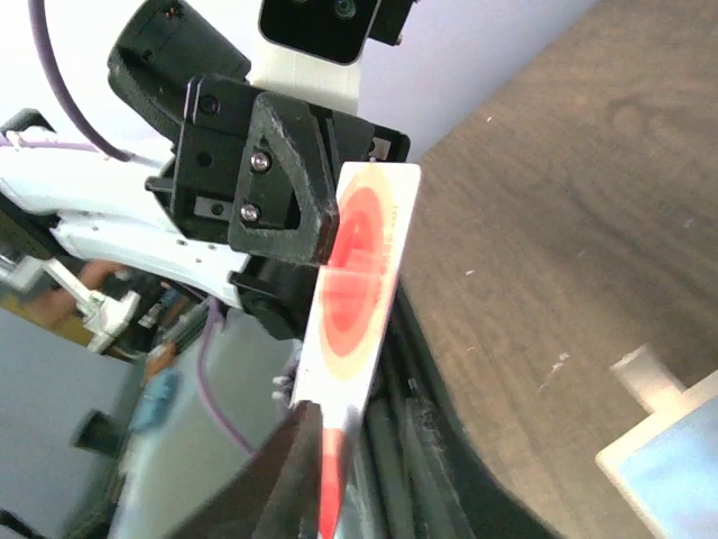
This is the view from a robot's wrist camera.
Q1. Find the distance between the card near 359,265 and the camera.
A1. Seen from the camera, the card near 359,265 lies at a depth of 102 millimetres.

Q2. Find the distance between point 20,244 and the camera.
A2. Seen from the camera, point 20,244 lies at a depth of 438 millimetres.

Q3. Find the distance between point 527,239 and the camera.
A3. Seen from the camera, point 527,239 lies at a depth of 405 millimetres.

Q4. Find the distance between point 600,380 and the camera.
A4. Seen from the camera, point 600,380 lies at a depth of 286 millimetres.

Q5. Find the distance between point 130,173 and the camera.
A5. Seen from the camera, point 130,173 lies at a depth of 329 millimetres.

